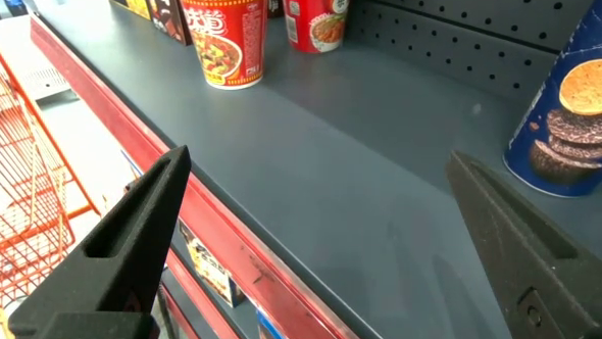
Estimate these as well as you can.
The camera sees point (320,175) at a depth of 289 millimeters.
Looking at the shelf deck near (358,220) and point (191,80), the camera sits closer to the shelf deck near (358,220).
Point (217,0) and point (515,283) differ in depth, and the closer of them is point (515,283).
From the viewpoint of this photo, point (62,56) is 457 millimeters away.
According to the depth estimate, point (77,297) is 65 millimeters from the camera.
